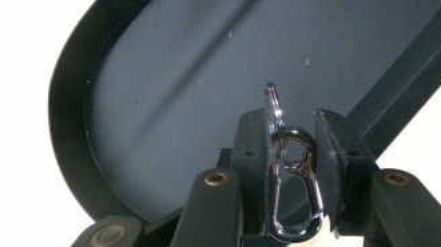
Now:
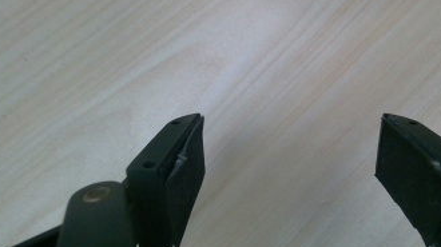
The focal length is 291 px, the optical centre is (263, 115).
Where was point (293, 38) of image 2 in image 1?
out of view
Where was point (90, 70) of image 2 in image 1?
out of view
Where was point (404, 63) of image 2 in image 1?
out of view
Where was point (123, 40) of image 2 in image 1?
out of view
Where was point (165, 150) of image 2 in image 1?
on the gripper
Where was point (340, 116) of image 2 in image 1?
out of view
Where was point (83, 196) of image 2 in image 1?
on the gripper
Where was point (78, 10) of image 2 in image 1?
out of view
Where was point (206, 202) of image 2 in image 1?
out of view
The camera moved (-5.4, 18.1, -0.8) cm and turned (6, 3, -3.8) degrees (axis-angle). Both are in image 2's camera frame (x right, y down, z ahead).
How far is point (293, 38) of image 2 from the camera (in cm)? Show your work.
Same point in image 1: out of view, so can't triangulate
Depth ≈ 16.4 cm
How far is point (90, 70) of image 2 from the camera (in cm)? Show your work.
Same point in image 1: out of view, so can't triangulate
Depth ≈ 14.8 cm
